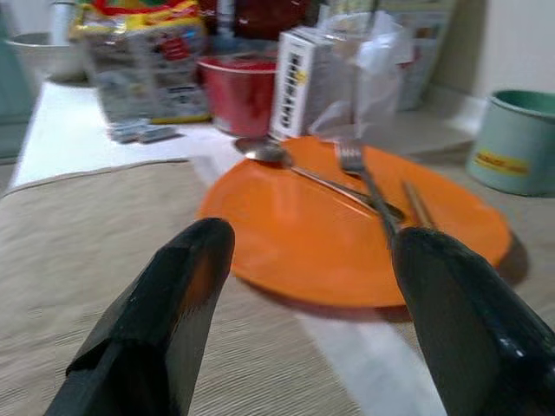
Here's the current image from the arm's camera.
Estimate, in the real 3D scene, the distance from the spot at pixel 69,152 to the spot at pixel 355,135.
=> 31.7 centimeters.
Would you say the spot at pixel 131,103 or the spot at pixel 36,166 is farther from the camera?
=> The spot at pixel 131,103.
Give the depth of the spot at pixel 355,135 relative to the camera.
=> 38.5 centimeters.
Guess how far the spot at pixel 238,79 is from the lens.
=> 40.0 centimeters.
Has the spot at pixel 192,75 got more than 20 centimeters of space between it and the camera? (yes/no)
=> Yes.
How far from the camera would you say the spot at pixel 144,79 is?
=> 43.7 centimeters.
